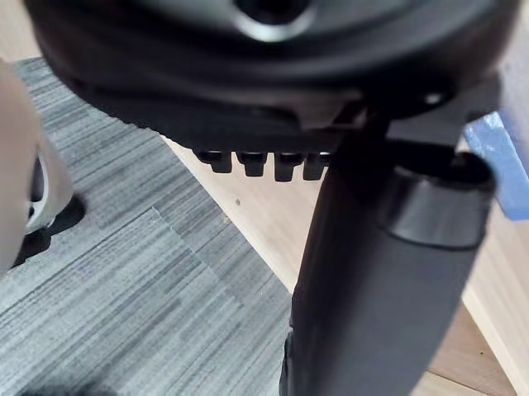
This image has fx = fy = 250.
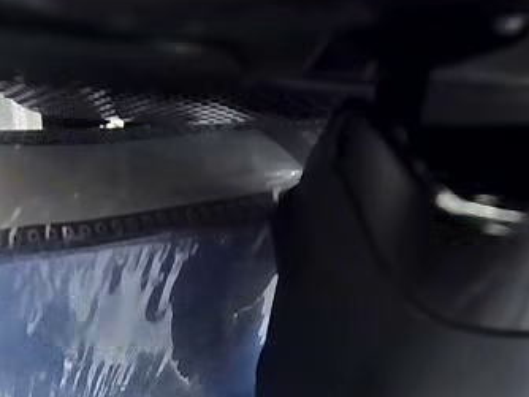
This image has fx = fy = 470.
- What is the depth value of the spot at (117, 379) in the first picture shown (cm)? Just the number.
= 46.6
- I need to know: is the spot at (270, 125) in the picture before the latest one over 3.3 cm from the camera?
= Yes
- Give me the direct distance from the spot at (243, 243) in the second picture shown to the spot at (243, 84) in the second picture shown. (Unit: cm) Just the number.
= 3.0
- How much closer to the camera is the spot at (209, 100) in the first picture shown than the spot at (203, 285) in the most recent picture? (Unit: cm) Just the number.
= 3.7
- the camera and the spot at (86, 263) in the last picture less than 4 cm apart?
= No
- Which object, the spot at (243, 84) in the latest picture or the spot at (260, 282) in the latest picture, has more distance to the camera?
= spot at (260, 282) in the latest picture
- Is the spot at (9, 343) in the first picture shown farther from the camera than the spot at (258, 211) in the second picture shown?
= Yes
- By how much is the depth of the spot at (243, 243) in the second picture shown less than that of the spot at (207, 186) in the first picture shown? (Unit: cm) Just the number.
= 48.1
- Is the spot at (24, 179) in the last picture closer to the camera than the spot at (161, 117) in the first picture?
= No
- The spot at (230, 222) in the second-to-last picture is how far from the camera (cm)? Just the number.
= 59.6
